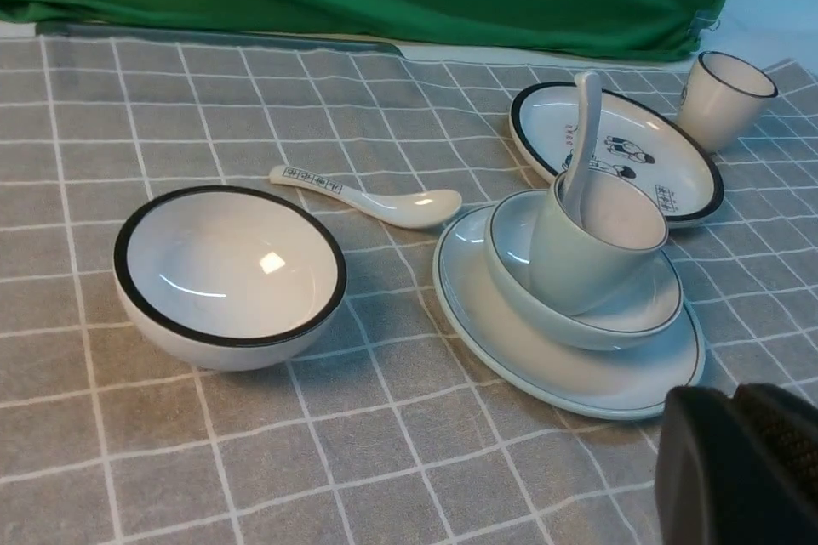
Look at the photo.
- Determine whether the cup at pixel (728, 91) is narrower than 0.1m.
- Yes.
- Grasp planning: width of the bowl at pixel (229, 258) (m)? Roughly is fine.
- About 0.11m.
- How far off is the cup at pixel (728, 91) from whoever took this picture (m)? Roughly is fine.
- About 0.67m.
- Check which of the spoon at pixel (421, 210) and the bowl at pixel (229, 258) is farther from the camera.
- The spoon.
